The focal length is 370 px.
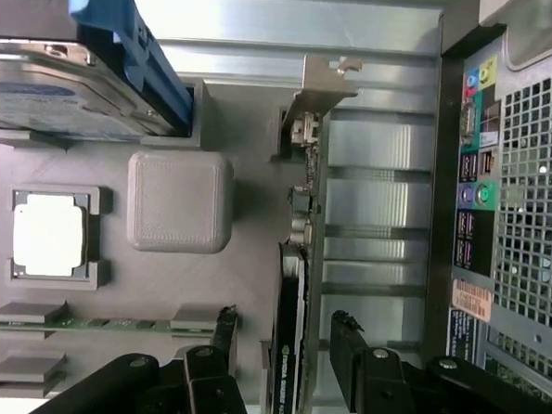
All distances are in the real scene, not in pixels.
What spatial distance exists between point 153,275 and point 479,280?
0.201 m

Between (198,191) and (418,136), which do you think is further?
(418,136)

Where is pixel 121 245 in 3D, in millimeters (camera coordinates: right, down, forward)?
(-102, 25, 238)

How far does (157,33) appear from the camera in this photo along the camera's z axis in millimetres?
244

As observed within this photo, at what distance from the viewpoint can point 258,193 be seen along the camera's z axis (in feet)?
0.798

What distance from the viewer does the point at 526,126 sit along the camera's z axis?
18.1cm

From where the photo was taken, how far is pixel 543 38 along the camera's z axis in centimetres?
17.8

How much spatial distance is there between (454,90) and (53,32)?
0.749ft

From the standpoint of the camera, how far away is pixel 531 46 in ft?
0.603

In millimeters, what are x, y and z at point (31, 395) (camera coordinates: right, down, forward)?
(-148, 114, 214)

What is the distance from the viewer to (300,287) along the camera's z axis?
0.557 ft

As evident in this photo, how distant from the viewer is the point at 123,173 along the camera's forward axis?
0.237 meters

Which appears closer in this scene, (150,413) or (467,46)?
(150,413)

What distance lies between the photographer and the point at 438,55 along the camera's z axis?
0.245 m

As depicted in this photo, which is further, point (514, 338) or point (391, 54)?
point (391, 54)

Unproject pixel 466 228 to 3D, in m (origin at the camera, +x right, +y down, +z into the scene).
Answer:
(0.118, 0.014, 0.227)

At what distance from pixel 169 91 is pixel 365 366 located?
13.0cm

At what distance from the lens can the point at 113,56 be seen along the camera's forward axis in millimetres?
103

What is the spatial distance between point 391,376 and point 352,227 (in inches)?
6.54

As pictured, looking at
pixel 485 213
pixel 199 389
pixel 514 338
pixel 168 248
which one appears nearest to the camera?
pixel 199 389

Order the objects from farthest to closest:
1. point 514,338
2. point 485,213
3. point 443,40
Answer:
1. point 443,40
2. point 485,213
3. point 514,338

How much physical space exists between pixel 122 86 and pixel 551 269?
18.9 centimetres

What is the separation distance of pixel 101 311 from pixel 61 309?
24 millimetres
